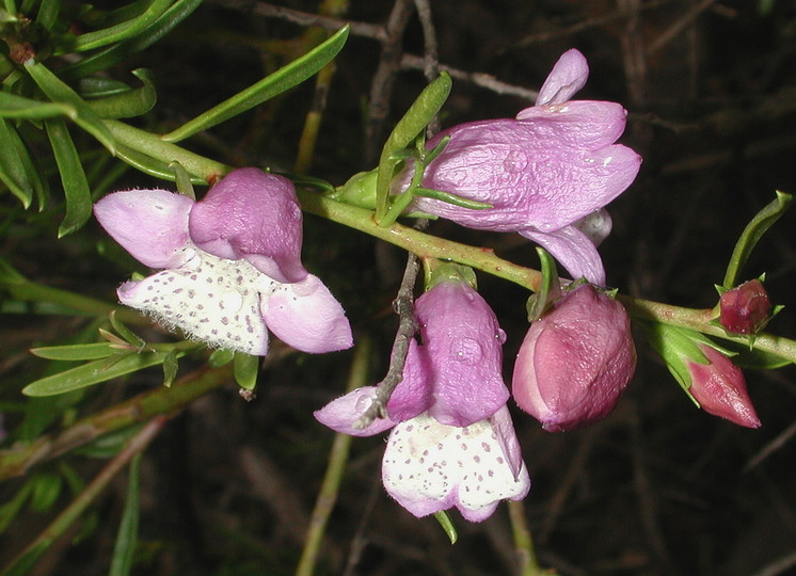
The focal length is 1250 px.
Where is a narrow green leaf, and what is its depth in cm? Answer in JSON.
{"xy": [265, 88], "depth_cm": 10.9}
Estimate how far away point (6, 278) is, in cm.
15.3
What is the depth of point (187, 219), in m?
0.104
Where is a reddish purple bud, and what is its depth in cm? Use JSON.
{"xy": [575, 361], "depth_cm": 10.0}
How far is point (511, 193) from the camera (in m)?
0.109
